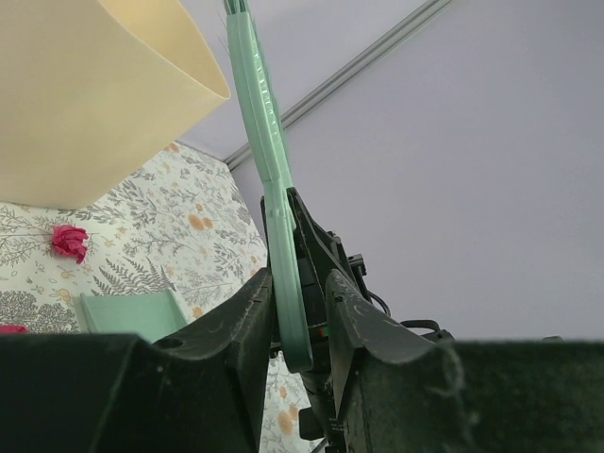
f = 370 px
[request] What distance separates the spot at pixel (x=155, y=192) from the spot at pixel (x=289, y=377)?
1: 0.297 metres 2: 0.434 metres 3: 0.633 metres
[reply] 2: 0.434 metres
[request] what depth is the spot at pixel (x=586, y=168) at
1: 0.160 metres 2: 0.726 metres 3: 0.264 metres 4: 0.438 metres
[reply] 2: 0.726 metres
[request] Compare the depth of the spot at pixel (x=289, y=377) and the spot at pixel (x=109, y=77); which is closer to the camera?
1: the spot at pixel (x=109, y=77) 2: the spot at pixel (x=289, y=377)
[reply] 1: the spot at pixel (x=109, y=77)
[request] I'd like to know which is nearer the camera: the spot at pixel (x=155, y=192) or the spot at pixel (x=159, y=262).
1: the spot at pixel (x=159, y=262) 2: the spot at pixel (x=155, y=192)
[reply] 1: the spot at pixel (x=159, y=262)
[request] What is the Euclidean distance between the spot at pixel (x=109, y=77) and the spot at pixel (x=159, y=262)?
1: 1.039 metres 2: 0.321 metres 3: 0.578 metres
[reply] 2: 0.321 metres
[request] Need the farther of the spot at pixel (x=370, y=93) and the spot at pixel (x=111, y=101) from the camera.
1: the spot at pixel (x=370, y=93) 2: the spot at pixel (x=111, y=101)
[reply] 1: the spot at pixel (x=370, y=93)
